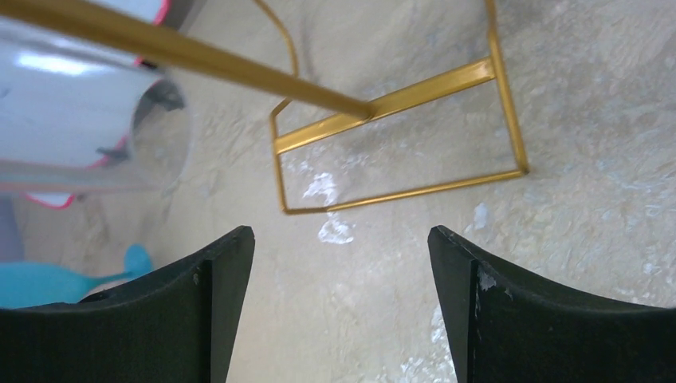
### Say whether the blue spoon is less than 20 cm from the pincer tips.
no

